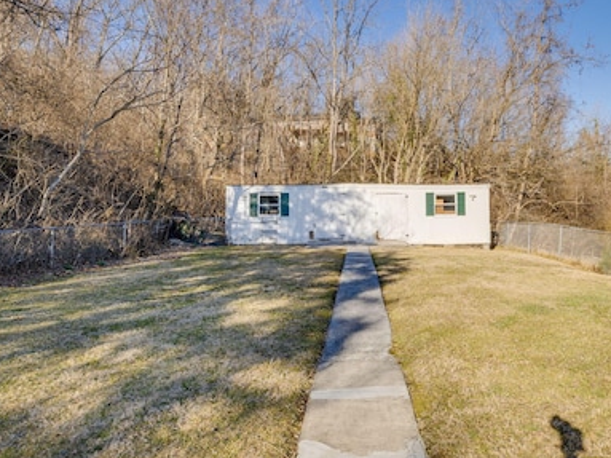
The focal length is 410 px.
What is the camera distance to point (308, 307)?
6.17 m

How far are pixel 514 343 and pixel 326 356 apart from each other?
77.2 inches

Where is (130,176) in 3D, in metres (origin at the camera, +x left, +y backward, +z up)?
(6.59, -16.12, 2.08)

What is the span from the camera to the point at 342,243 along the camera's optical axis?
52.6 feet

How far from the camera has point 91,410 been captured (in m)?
3.25

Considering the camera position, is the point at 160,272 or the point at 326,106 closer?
the point at 160,272

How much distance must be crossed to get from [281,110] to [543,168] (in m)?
14.4

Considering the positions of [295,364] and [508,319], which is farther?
[508,319]

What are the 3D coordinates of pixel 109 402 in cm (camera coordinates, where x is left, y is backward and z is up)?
(147, -336, -131)

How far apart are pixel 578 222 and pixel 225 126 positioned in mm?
18841

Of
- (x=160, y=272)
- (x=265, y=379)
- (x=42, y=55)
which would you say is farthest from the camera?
(x=42, y=55)

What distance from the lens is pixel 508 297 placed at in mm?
6212

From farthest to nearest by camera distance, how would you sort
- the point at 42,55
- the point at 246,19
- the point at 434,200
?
the point at 246,19 → the point at 434,200 → the point at 42,55

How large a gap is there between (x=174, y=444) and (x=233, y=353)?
1547 mm

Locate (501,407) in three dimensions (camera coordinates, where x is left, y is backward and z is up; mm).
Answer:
(-1438, -2933, -1287)

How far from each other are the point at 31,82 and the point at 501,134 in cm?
1955

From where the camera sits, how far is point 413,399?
3240 millimetres

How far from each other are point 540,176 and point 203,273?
1733cm

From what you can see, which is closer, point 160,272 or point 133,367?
point 133,367

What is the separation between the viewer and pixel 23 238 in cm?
910

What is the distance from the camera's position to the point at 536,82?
758 inches

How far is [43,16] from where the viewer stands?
518cm

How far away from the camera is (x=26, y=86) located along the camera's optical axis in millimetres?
11832
